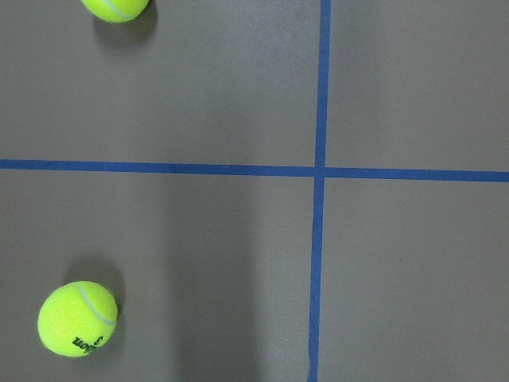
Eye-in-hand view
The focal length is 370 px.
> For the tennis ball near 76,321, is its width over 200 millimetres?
no
